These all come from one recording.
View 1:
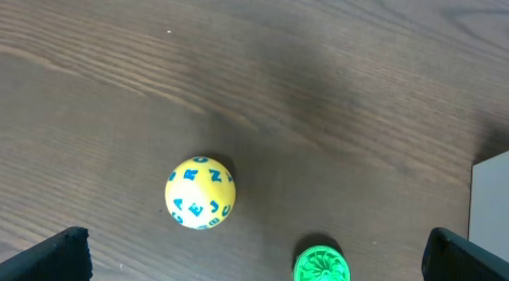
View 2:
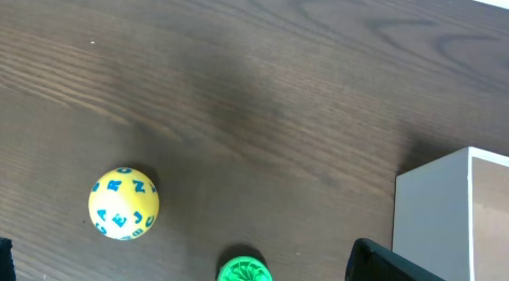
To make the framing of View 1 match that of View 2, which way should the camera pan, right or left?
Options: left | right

right

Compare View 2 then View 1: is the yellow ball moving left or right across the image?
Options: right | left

right

